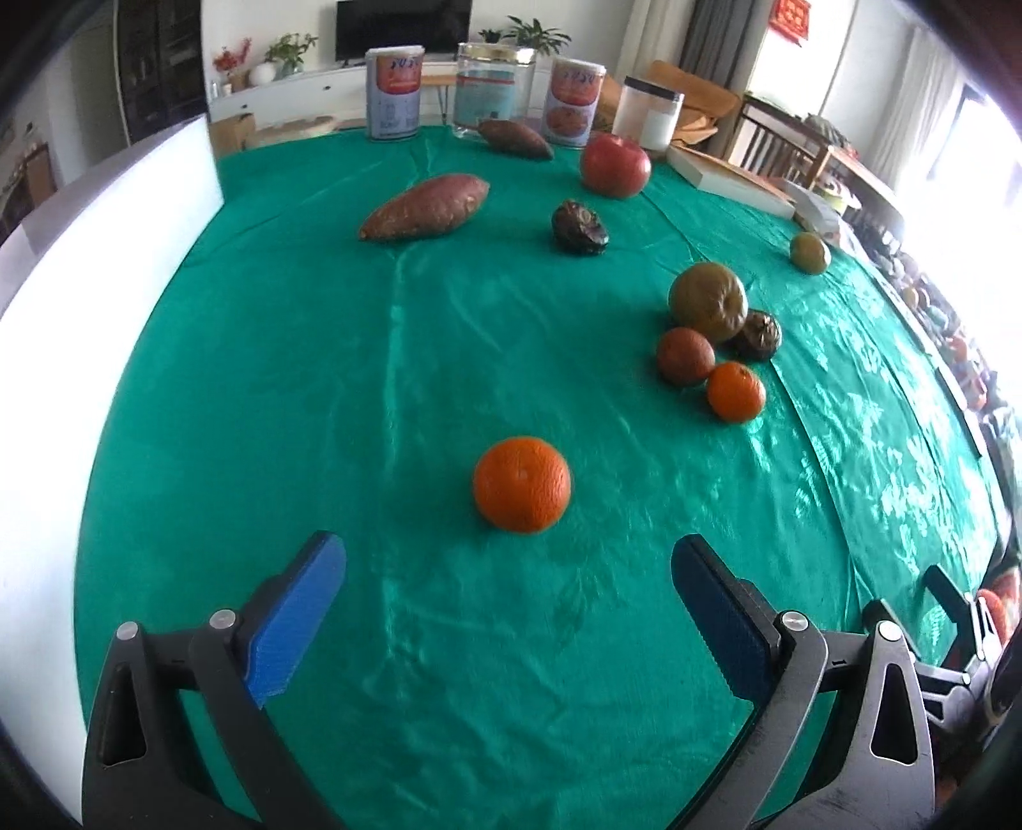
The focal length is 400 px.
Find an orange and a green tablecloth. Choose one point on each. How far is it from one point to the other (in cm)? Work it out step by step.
Orange: at (521, 484), depth ≈ 13.1 cm
Green tablecloth: at (446, 357), depth ≈ 18.9 cm
Gap across the image ≈ 6.3 cm
Depth gap = 18.9 - 13.1 = 5.8 cm
Distance = √(gap across the image² + depth gap²) = √(6.3² + 5.8²) = 8.6 cm
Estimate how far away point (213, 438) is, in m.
0.147
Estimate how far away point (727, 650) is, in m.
0.071
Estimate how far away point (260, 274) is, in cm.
21.0
